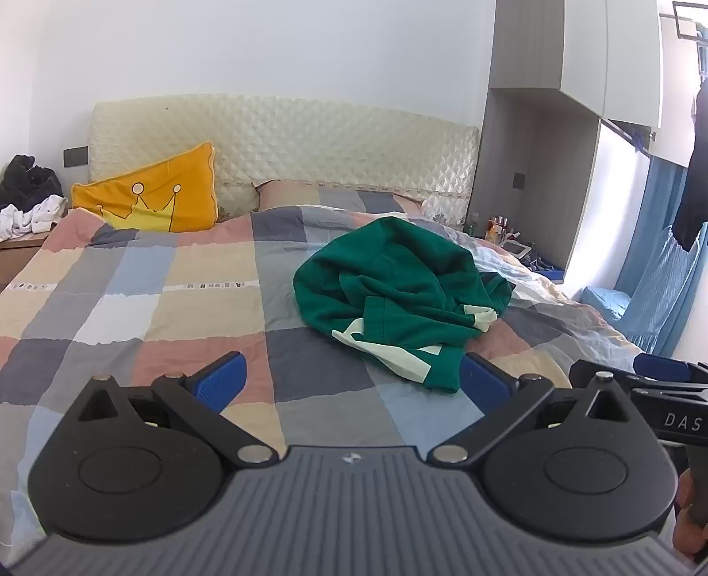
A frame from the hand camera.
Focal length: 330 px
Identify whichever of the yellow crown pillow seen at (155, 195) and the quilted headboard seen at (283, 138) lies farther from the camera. That would be the quilted headboard.
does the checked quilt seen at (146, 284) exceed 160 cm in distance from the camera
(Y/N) N.
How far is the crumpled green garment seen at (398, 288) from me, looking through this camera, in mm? That's 674 mm.
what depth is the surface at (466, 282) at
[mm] Maybe 740 mm.
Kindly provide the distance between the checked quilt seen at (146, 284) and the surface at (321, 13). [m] Straight line: 1.350 m.
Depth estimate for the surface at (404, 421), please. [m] About 0.456 m from the camera.
